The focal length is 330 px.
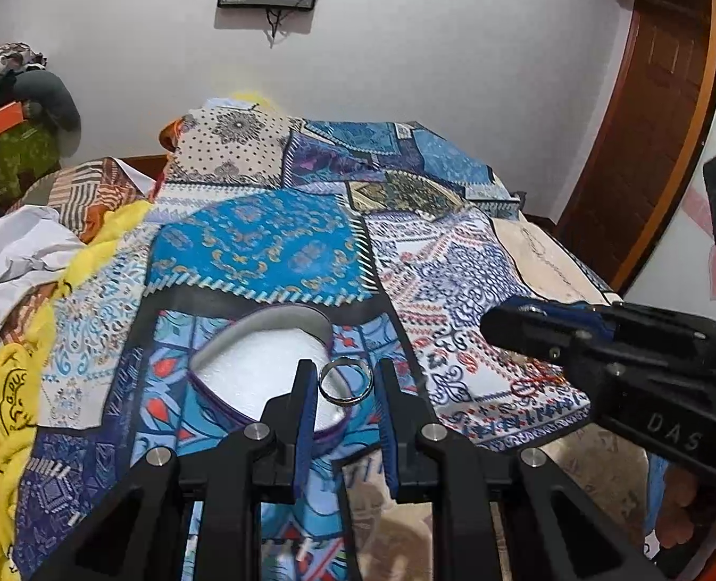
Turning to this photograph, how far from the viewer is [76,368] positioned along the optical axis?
0.199m

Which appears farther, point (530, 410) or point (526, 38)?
point (526, 38)

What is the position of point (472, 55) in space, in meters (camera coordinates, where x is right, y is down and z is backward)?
(0.577, -1.162, -1.241)

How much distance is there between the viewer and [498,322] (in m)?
0.133

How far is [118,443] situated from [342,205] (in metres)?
0.403

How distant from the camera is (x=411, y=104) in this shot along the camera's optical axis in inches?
55.10

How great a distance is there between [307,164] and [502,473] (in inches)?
26.00

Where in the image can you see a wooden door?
(650,104)

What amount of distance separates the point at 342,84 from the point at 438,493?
61.23 inches

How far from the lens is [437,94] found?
4.518 ft

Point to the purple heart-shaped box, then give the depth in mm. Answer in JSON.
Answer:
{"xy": [261, 364], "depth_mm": 199}

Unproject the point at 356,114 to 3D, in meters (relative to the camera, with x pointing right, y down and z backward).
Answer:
(-0.001, -0.834, -1.388)

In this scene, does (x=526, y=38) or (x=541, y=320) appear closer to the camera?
(x=541, y=320)

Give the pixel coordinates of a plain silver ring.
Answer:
(345, 381)

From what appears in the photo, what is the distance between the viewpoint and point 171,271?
0.250 m

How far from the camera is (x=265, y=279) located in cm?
29.1

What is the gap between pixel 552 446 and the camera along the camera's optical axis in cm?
15.2

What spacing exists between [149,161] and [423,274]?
872mm

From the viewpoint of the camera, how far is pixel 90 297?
0.223 metres

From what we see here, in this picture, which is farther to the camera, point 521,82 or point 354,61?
point 521,82
